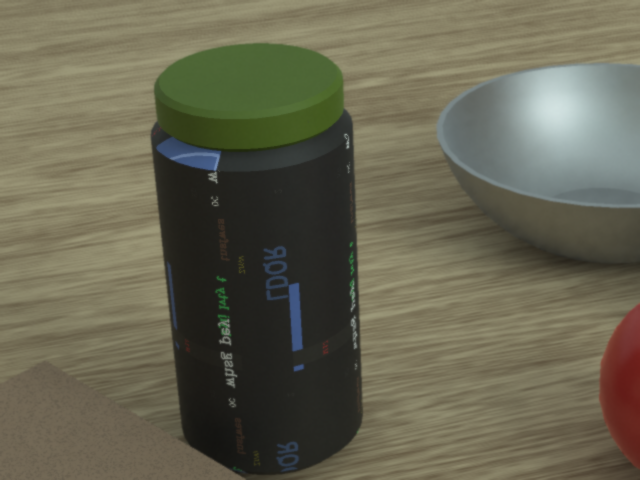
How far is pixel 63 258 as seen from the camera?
720 mm

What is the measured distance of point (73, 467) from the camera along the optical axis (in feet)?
1.76

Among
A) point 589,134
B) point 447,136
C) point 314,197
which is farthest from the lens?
point 589,134

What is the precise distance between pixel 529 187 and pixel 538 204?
11.0cm

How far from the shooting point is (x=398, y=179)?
78.1 cm

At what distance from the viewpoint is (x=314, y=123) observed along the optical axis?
1.632ft

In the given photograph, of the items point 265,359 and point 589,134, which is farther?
point 589,134

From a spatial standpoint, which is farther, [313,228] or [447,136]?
[447,136]

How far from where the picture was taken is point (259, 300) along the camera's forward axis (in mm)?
517

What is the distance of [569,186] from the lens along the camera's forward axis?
0.76m

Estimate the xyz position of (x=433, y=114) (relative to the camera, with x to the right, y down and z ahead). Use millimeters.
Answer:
(66, -73, 854)

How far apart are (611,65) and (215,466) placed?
350 mm

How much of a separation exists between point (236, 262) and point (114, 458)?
3.62 inches

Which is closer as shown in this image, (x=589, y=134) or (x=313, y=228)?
(x=313, y=228)

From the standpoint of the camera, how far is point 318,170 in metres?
0.50

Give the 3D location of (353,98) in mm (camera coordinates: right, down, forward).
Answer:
(20, -85, 880)

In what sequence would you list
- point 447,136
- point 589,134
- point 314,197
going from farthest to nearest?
point 589,134 > point 447,136 > point 314,197

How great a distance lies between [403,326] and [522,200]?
0.252 feet

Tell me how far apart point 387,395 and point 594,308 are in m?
0.12

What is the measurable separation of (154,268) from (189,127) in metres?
0.22

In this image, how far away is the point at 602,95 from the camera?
0.77 meters

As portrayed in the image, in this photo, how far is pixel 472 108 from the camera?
0.75 metres

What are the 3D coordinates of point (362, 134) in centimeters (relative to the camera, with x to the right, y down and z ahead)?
(2.4, -6.0, 83.4)
